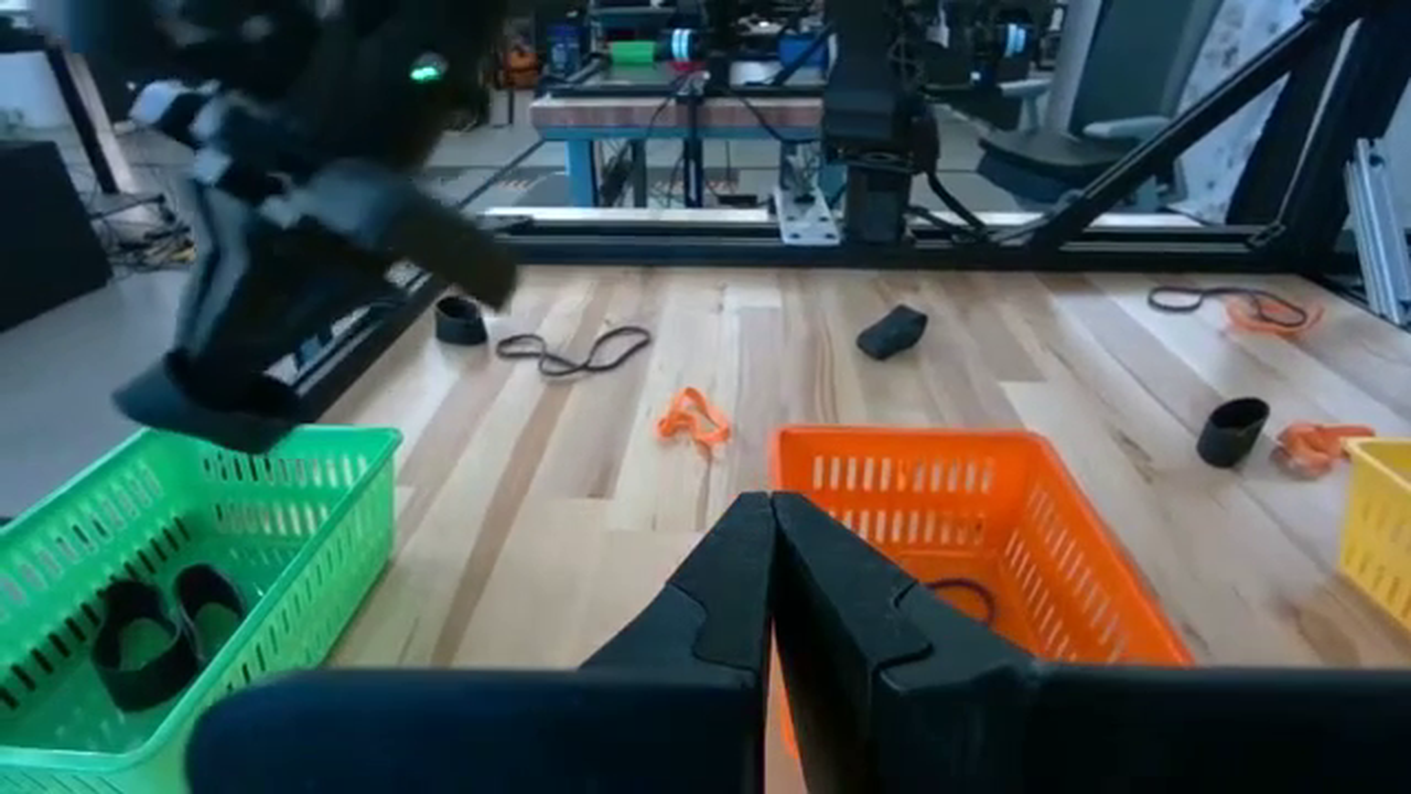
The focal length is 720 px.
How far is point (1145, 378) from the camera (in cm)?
45.1
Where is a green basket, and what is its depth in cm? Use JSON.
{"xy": [276, 517], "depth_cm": 31.0}
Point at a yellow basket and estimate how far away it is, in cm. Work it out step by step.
Position in the image: (1374, 563)
Endpoints: (1374, 440), (1374, 601)
Apparent size = 601 − 440 = 161 px
Actual size ≈ 6.4 cm
Distance from the camera = focal length × actual size / apparent size = 720 × 6.4 / 161 = 28.6 cm
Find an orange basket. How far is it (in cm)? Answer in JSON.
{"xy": [962, 499], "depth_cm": 30.1}
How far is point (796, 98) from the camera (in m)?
1.622
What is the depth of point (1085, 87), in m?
2.580
